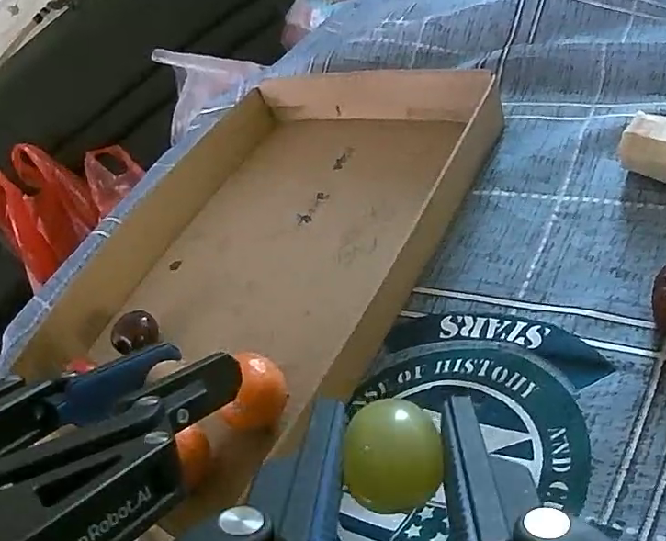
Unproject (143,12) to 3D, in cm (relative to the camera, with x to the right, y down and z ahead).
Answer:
(-41.9, -55.3, 108.8)

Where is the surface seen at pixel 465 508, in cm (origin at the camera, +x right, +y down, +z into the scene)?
(2.0, 3.8, 8.2)

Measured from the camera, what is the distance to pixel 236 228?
0.356m

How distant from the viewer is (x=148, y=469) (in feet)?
0.419

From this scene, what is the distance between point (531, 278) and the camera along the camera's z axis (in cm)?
24.1

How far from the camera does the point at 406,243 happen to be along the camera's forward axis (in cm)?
24.0

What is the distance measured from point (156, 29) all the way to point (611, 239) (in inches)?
44.17

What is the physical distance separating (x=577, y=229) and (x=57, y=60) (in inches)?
45.02

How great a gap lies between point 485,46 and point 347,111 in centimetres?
11.7

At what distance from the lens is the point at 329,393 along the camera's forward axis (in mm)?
218

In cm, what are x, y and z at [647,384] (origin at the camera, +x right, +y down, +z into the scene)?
(11.6, 4.3, 18.4)

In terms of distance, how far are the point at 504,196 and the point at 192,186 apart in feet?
0.712

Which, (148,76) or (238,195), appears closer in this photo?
(238,195)

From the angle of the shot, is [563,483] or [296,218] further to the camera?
[296,218]

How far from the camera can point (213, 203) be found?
15.37 inches

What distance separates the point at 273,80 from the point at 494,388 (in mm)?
294

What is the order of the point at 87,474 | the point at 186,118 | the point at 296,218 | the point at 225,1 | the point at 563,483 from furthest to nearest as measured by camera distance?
1. the point at 225,1
2. the point at 186,118
3. the point at 296,218
4. the point at 563,483
5. the point at 87,474

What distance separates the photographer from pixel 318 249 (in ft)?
1.013

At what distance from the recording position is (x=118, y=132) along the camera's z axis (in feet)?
3.581

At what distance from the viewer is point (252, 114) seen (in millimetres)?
421

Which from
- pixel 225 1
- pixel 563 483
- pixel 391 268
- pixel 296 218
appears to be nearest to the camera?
pixel 563 483

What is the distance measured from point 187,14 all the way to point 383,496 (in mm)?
1220

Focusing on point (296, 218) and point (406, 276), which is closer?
point (406, 276)
